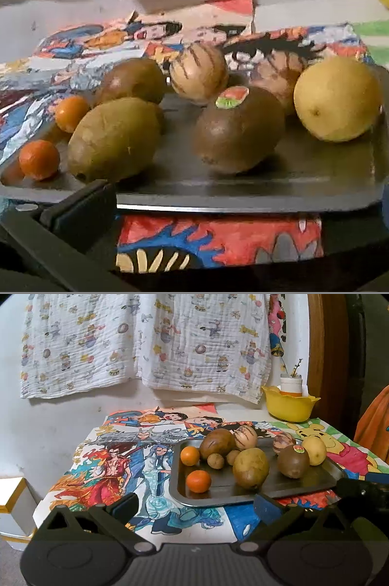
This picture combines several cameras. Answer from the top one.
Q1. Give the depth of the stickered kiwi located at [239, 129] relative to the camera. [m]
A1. 0.239 m

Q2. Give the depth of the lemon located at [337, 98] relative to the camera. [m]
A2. 0.248 m

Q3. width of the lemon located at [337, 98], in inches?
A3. 2.3 in

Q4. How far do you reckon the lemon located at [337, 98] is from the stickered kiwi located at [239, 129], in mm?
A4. 62 mm

